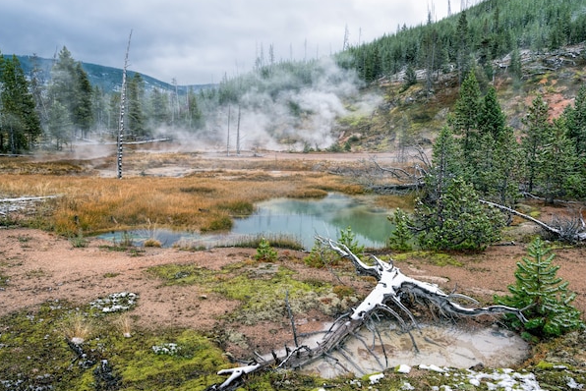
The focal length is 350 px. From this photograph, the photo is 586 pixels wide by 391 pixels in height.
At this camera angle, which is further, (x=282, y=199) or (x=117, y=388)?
(x=282, y=199)

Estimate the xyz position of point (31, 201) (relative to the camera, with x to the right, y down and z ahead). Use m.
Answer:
(-13.93, 0.34, 18.97)

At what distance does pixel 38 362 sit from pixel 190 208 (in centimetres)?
1511

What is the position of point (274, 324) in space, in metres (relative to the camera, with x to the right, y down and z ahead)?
(-0.37, 2.64, 7.22)

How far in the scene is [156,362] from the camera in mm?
5676

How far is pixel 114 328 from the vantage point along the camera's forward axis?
6.71m

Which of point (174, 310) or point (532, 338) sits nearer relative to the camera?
point (532, 338)

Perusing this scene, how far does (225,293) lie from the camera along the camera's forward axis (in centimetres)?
873

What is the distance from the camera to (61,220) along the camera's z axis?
1592 cm

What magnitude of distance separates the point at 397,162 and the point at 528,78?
40.1 metres

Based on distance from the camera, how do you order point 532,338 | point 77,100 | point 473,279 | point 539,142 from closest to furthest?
point 532,338 < point 473,279 < point 539,142 < point 77,100

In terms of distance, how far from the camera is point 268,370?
17.0ft

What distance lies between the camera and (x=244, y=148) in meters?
79.7

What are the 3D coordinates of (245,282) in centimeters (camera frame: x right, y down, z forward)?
(-128, 234, 951)

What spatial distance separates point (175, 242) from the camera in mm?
15326

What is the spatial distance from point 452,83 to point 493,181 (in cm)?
6362

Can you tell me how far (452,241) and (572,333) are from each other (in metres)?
7.06

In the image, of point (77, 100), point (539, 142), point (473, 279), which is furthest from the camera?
point (77, 100)

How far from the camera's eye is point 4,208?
17.2m

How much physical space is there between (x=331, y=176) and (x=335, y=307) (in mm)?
31864

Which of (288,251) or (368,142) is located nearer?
(288,251)

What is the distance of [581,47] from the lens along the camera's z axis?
69.8 meters

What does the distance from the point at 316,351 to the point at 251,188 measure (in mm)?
24290
